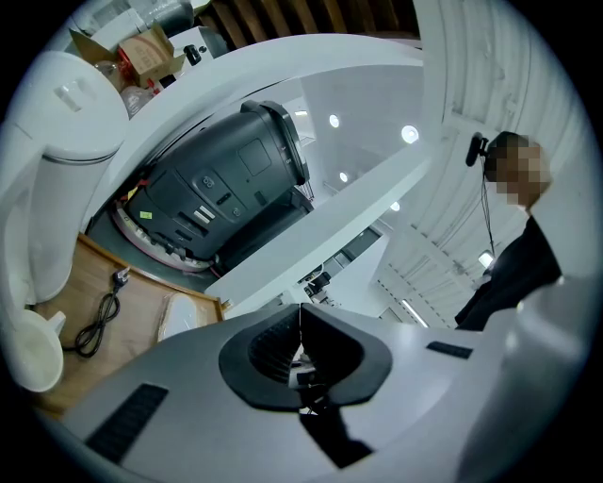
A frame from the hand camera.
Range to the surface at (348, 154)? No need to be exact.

Roughly 420 centimeters from the viewpoint.

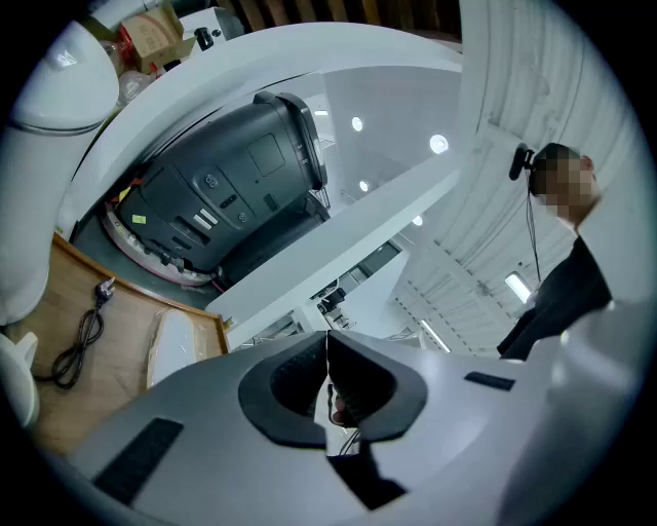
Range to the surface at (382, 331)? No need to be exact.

Roughly 469 centimeters from the viewpoint.

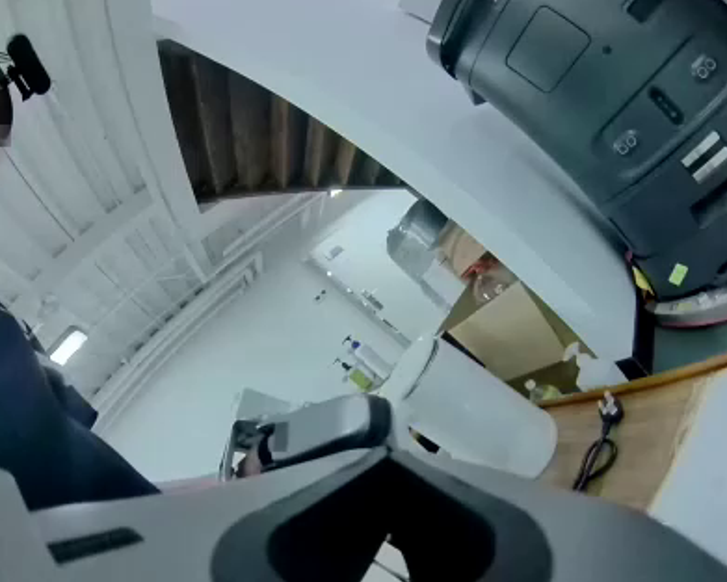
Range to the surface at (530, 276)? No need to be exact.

Roughly 64 centimeters from the viewpoint.

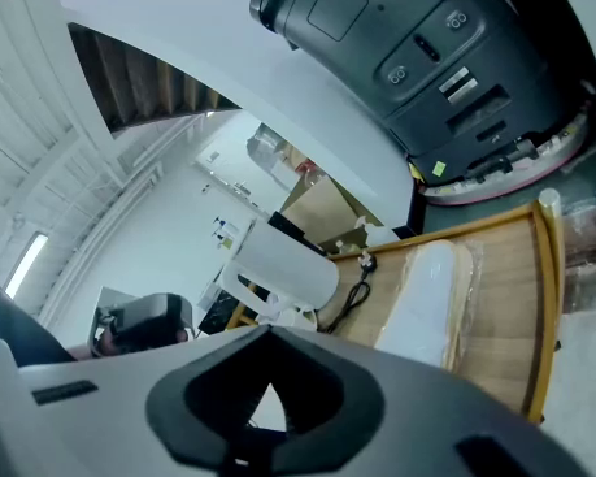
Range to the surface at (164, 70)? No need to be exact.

Roughly 124 centimeters from the viewpoint.

